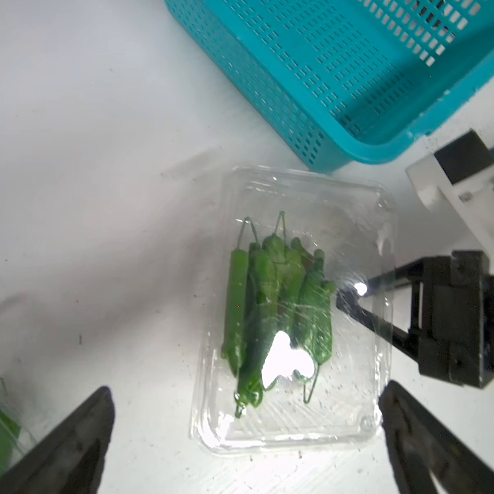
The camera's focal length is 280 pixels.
To put the blue basket at [354, 74] at the container at [310, 424], which way in the frame must it move? Answer with up or down.
Answer: down
To back off from the container at [310, 424], should the gripper slide right or left?
Answer: left
What's the sideways direction that gets the gripper clear of the blue basket at [354, 74]?
Answer: left
